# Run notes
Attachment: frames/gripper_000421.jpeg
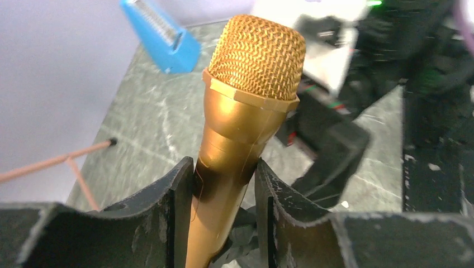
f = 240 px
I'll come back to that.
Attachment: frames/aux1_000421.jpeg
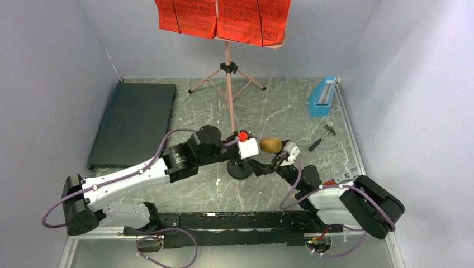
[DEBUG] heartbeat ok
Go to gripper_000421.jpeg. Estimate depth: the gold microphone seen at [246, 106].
101 mm.

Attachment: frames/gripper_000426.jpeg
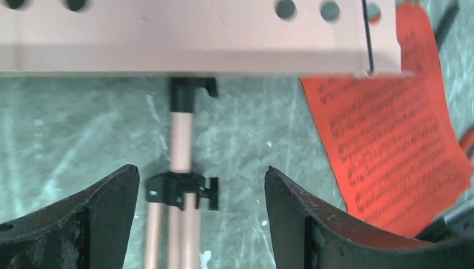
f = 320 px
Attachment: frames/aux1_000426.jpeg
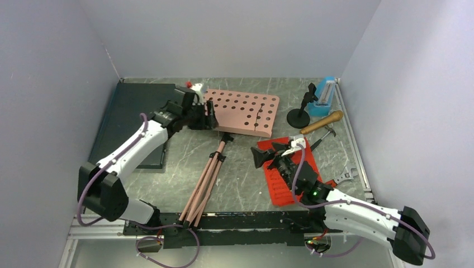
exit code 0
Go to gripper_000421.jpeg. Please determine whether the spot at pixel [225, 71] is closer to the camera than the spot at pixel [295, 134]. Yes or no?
Yes.

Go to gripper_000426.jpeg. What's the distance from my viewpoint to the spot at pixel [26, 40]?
221 mm.

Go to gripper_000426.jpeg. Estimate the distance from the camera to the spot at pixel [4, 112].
252 mm.

